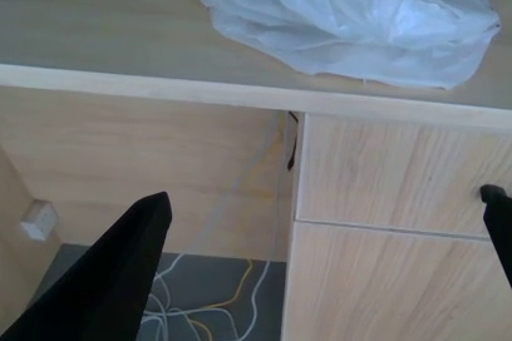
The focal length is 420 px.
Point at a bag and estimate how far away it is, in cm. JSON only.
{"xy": [394, 36], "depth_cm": 24.9}
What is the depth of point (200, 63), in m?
0.31
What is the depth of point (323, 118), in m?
0.31
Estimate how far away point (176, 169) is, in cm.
98.4
